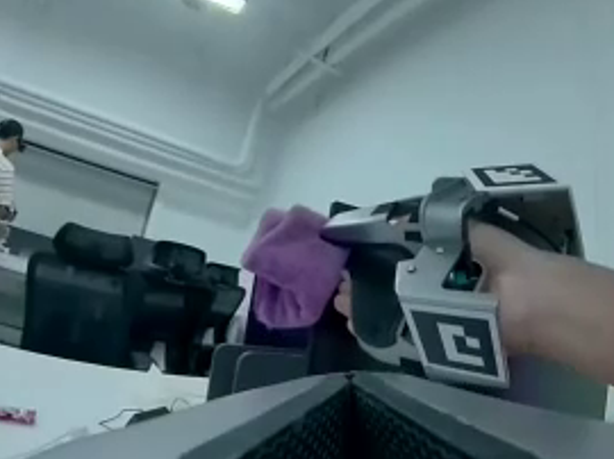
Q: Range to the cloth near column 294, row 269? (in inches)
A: The depth is 10.6in.
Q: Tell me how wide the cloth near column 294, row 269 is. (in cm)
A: Just about 7.8cm.
